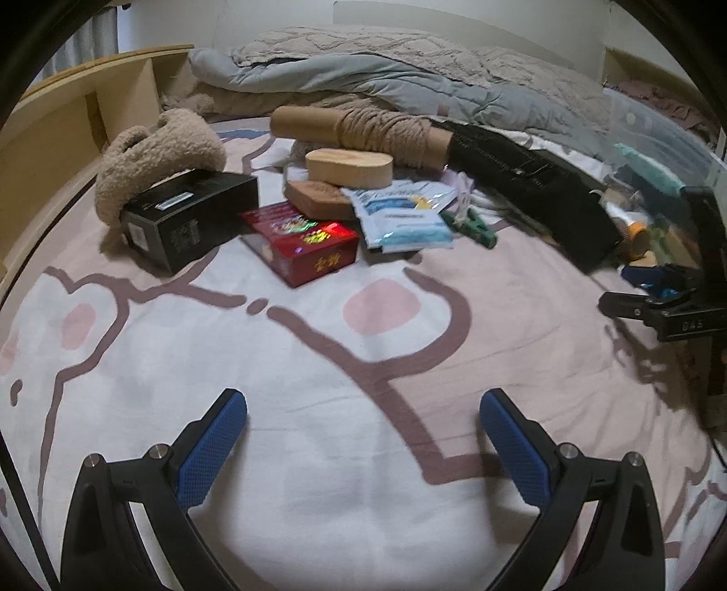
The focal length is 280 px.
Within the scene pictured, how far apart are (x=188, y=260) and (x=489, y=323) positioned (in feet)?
0.69

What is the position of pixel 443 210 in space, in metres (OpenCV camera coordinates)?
(0.070, -0.085, 0.218)

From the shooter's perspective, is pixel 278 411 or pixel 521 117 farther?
pixel 521 117

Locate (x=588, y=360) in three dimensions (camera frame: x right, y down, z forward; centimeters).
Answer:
(14.3, 3.1, 13.0)

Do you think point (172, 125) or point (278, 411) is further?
point (172, 125)

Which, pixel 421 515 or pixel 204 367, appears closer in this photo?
pixel 421 515

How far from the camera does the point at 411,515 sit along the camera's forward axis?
3.49 inches

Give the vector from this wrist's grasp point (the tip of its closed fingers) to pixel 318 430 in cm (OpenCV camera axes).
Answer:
(-1.8, 1.7, -1.8)

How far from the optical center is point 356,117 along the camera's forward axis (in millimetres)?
223

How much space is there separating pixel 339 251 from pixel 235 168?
0.23 m

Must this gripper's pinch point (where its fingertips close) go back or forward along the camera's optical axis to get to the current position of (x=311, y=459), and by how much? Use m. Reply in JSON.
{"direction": "back", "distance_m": 0.027}

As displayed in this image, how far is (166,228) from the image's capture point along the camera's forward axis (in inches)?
5.79

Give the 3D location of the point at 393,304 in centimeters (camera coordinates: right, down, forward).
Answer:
(1.9, -0.4, 16.0)

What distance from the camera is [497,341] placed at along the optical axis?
141mm

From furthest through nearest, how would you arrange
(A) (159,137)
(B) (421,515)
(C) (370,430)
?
(A) (159,137)
(C) (370,430)
(B) (421,515)

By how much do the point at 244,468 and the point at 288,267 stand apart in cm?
11.5

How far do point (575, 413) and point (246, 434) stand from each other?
16.5cm

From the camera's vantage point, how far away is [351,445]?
0.11 metres

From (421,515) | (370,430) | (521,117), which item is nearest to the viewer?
(421,515)

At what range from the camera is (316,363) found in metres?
0.14

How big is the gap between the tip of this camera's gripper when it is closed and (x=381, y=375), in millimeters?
11

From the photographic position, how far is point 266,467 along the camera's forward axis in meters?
0.10

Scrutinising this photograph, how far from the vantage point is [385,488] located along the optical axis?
9.7 cm

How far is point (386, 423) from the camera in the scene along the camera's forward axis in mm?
115

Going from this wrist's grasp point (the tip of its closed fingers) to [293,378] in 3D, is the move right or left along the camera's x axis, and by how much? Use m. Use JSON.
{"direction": "left", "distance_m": 0.032}

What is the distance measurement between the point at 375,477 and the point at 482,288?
12.9 centimetres

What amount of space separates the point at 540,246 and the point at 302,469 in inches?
9.58
